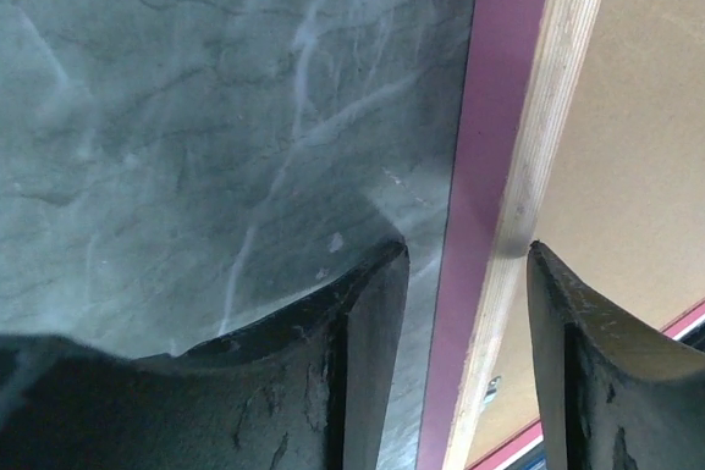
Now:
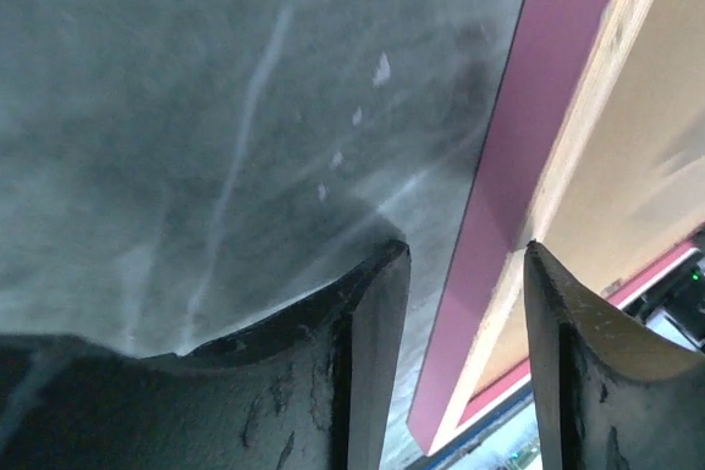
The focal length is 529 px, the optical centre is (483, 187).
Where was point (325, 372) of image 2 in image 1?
on the gripper
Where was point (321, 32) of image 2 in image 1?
[285, 228]
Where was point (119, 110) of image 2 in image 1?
[140, 300]
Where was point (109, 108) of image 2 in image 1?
[134, 300]
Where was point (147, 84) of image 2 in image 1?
[159, 282]
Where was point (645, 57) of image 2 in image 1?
[584, 190]
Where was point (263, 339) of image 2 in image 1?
on the gripper
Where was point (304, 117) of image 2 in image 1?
[278, 280]
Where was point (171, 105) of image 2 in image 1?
[176, 291]
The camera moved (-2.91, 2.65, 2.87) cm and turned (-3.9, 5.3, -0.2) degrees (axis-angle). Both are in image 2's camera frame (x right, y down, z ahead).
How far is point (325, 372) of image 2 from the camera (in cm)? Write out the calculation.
Same point in image 1: it moves with the camera, so can't triangulate
Estimated depth ≈ 8.0 cm
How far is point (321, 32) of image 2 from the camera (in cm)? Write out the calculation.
Same point in image 1: (285, 228)
Lens distortion: small
Without the rotation = (285, 228) rotated by (3.9, -5.3, 0.2) degrees = (228, 192)
Parallax in y = 192 − 32 = 160 px
Pixels from centre = 192 − 187 = 5 px
Depth = (focal length × move down − pixels from centre × move ahead) ÷ parallax = (529 × 2.65 − 5 × 2.87) ÷ 160 = (1401.85 − 14.35) ÷ 160 = 1387.5 ÷ 160 = 8.7 cm
